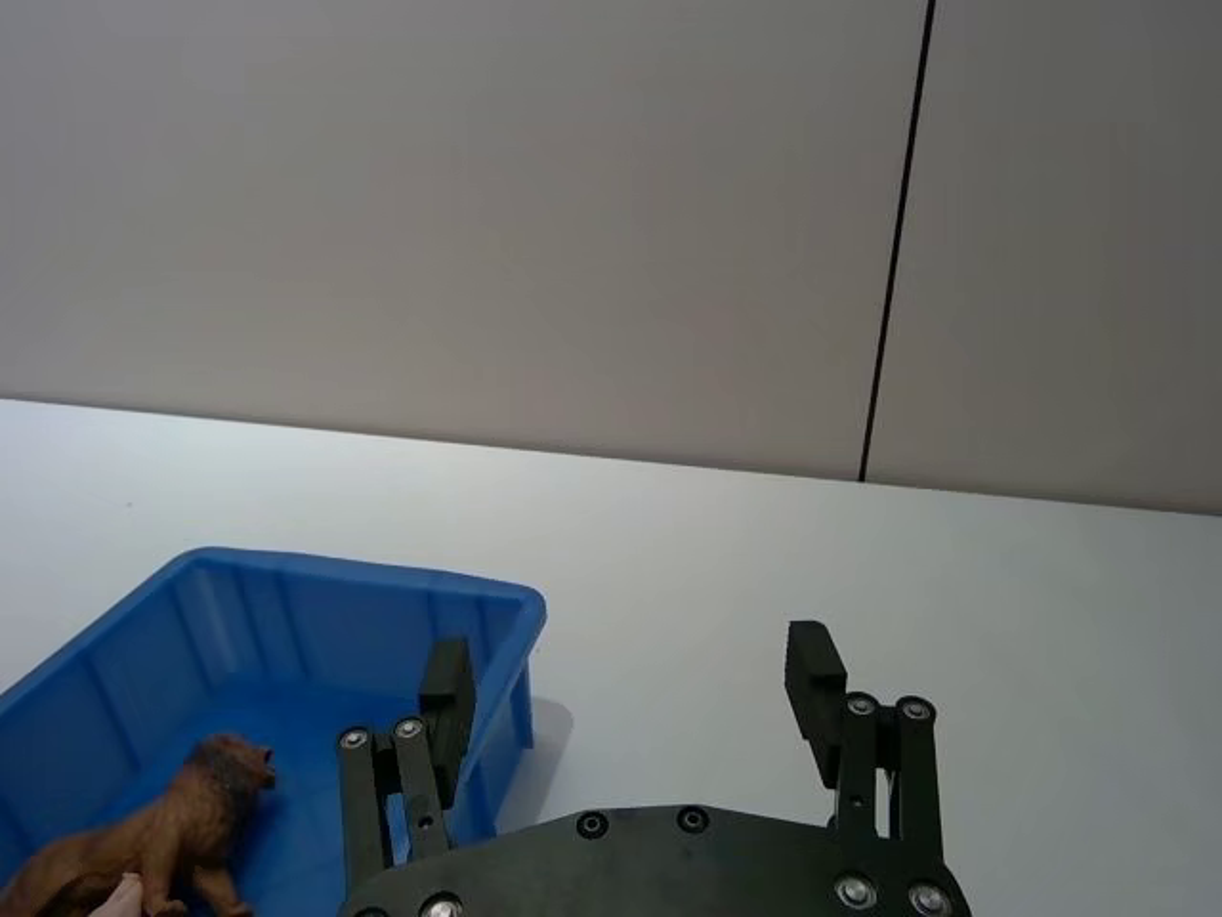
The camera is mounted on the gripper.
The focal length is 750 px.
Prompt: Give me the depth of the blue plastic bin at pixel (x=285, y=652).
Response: 36.0 centimetres.

